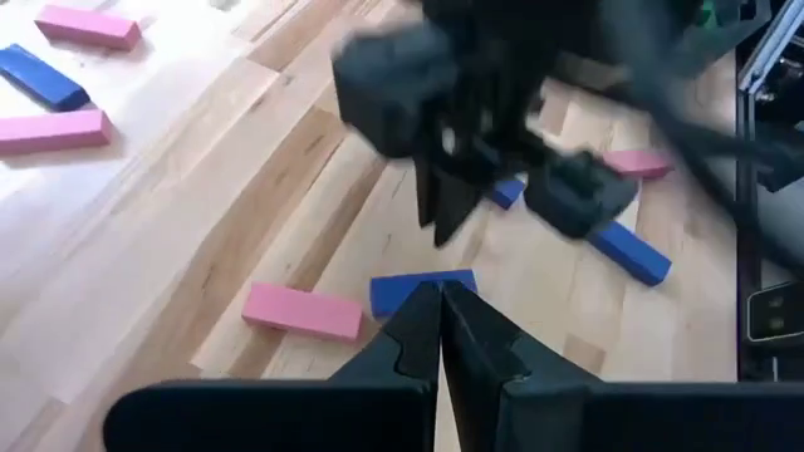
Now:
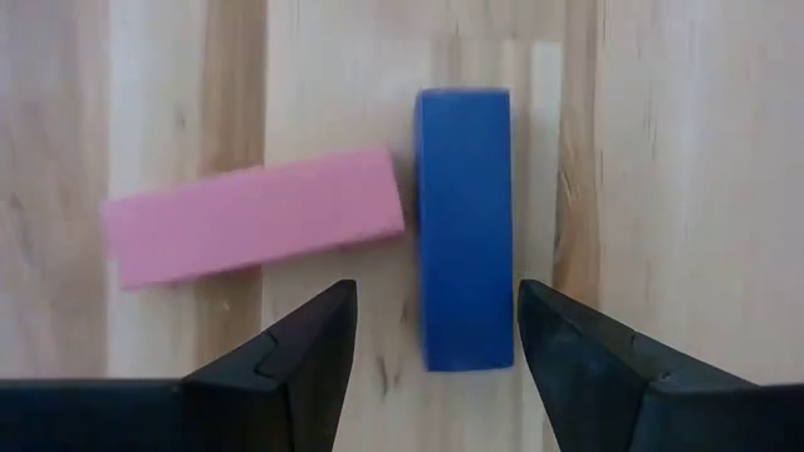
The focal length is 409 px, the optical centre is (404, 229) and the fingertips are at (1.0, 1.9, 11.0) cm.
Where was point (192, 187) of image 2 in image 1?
[281, 290]
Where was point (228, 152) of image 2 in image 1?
[300, 283]
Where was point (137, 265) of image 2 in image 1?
[249, 306]
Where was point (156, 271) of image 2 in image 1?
[254, 312]
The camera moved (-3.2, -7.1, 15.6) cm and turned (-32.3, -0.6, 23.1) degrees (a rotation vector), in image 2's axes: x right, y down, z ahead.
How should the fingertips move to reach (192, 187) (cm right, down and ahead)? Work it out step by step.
In image 1: (281, 290)
Lens distortion: small
Corrected for the turn = (281, 290) rotated by (32.3, 0.6, -23.1) degrees = (267, 103)
Disparity in y = 103 - 187 = -84 px
Pixels from centre = 103 - 229 = -126 px
Depth = (focal length * move down - pixels from centre * move ahead) / disparity = (409 * (-7.1) - (-126) * 15.6) / (-84) = (-2903.9 - (-1965.6)) / (-84) = -938.3 / (-84) = 11.2 cm
Right of the camera = (x - centre x) * depth / focal length = (192 - 404) * 11.2 / 409 = -5.8 cm
Down from the camera = (y - centre y) * depth / focal length = (187 - 229) * 11.2 / 409 = -1.2 cm
Offset = (right, down, depth) - fingertips = (-5.8, -1.2, 11.2) - (1.0, 1.9, 11.0) = (-6.8, -3.1, 0.2) cm
Would the fingertips close on that exact spot? no
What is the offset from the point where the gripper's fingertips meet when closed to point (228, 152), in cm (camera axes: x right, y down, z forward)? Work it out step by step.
In image 1: (300, 283)
Lens distortion: small
Corrected for the turn = (300, 283) rotated by (32.3, 0.6, -23.1) degrees = (281, 88)
Disparity in y = 88 - 152 = -64 px
Pixels from centre = 88 - 229 = -141 px
Depth = (focal length * move down - pixels from centre * move ahead) / disparity = (409 * (-7.1) - (-141) * 15.6) / (-64) = (-2903.9 - (-2199.6)) / (-64) = -704.3 / (-64) = 11.0 cm
Right of the camera = (x - centre x) * depth / focal length = (228 - 404) * 11.0 / 409 = -4.7 cm
Down from the camera = (y - centre y) * depth / focal length = (152 - 229) * 11.0 / 409 = -2.1 cm
Offset = (right, down, depth) - fingertips = (-4.7, -2.1, 11.0) - (1.0, 1.9, 11.0) = (-5.7, -4.0, 0.0) cm
Would the fingertips close on that exact spot? no
